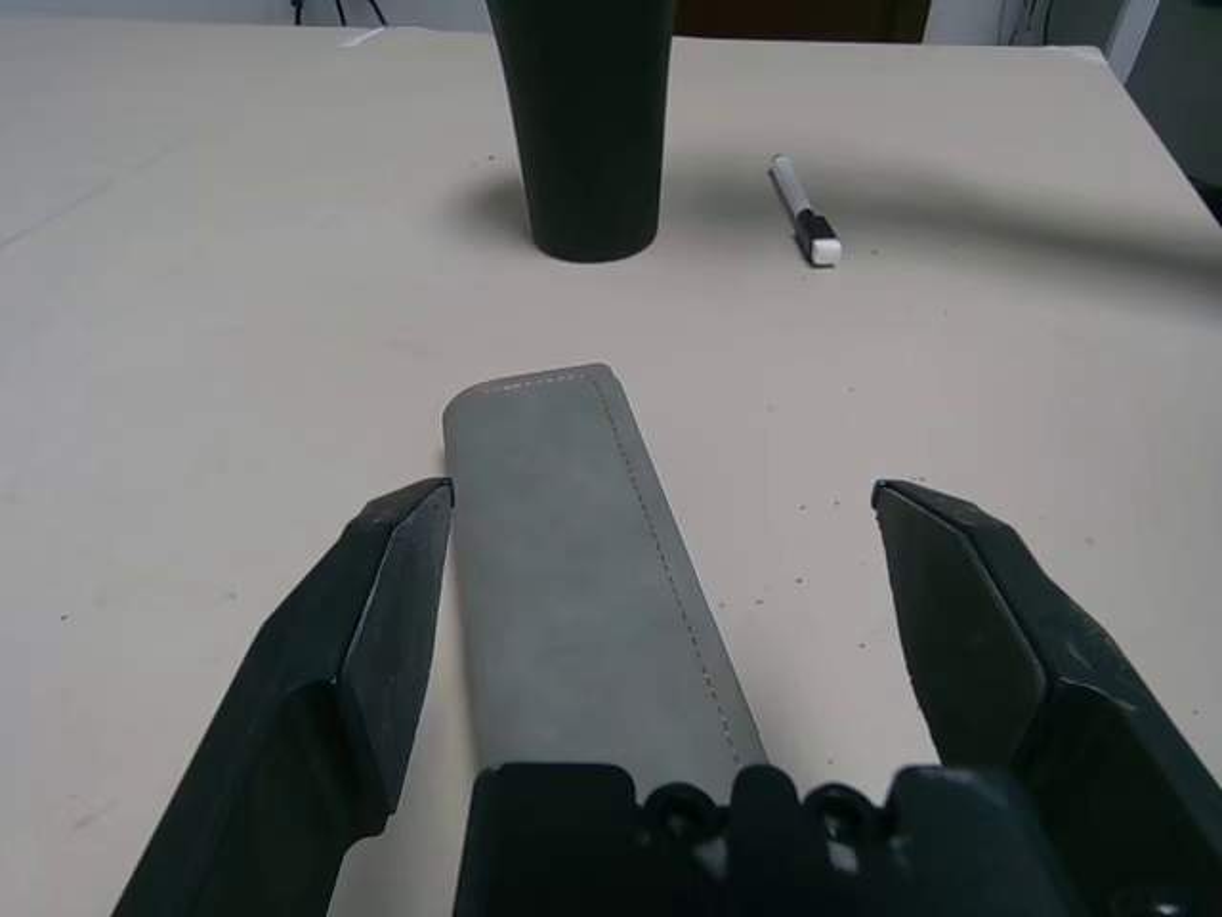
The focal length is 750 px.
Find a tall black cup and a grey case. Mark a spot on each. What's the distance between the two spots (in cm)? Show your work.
Tall black cup: pixel (583, 62), depth ≈ 27.7 cm
Grey case: pixel (596, 650), depth ≈ 16.5 cm
Difference across the image ≈ 18.9 cm
Depth difference = 27.7 − 16.5 = 11.2 cm
Distance = √(difference across the image² + depth difference²) = √(18.9² + 11.2²) = 22.0 cm
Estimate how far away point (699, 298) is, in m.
0.316
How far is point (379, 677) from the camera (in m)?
0.087
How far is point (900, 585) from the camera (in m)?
0.114
